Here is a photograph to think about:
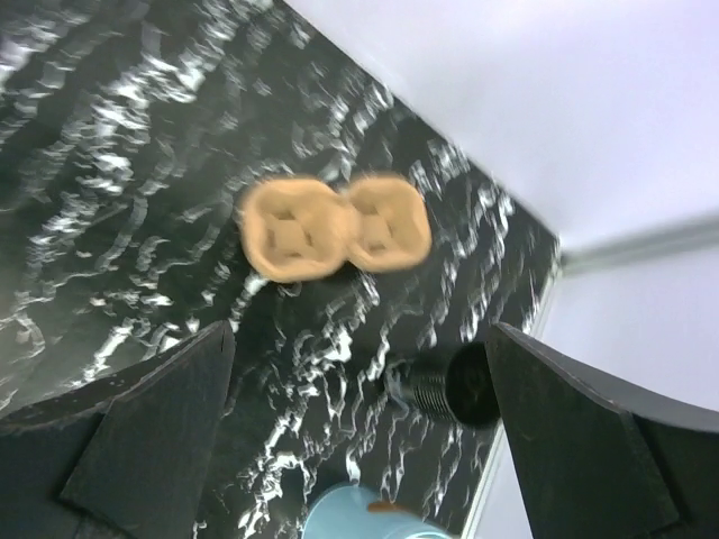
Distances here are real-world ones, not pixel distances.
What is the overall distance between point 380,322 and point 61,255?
0.350 meters

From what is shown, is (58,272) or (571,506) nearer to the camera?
(571,506)

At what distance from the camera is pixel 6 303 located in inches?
15.47

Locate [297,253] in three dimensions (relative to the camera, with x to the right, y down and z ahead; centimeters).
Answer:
(-7.5, -2.4, 49.3)

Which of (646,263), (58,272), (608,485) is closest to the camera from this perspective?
(608,485)

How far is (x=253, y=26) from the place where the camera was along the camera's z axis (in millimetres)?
554

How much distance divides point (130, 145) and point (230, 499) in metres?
0.384

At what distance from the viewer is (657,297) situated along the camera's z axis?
588 millimetres

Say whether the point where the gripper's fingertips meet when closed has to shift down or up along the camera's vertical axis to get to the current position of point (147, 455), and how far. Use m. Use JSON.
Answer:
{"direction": "down", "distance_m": 0.018}

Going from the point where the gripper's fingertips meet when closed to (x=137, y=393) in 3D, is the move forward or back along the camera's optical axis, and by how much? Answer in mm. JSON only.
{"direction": "back", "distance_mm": 63}

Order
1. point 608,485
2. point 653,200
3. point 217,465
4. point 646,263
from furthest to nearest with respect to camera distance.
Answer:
point 646,263 → point 653,200 → point 217,465 → point 608,485

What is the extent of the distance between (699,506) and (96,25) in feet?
1.999

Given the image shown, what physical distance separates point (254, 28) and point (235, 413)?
0.467 m

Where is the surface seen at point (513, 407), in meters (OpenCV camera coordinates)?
(0.042, 0.037, 0.121)

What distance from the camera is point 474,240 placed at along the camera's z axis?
651 mm

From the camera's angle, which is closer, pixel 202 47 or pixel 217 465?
pixel 217 465

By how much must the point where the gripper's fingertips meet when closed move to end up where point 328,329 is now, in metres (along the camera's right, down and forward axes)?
(-0.040, 0.046, 0.376)

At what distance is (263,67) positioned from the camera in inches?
21.64

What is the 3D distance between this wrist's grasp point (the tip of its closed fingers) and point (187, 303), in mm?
362

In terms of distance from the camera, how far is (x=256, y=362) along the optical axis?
0.481m

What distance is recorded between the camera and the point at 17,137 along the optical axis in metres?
0.420

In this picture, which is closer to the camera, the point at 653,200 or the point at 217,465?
the point at 217,465

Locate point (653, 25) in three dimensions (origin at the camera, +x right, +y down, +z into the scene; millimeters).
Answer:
(277, -239, 417)

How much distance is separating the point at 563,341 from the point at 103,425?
70.6 cm

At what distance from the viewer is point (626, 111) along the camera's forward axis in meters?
0.500

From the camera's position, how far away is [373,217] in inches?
21.48

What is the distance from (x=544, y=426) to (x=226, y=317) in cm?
42.1
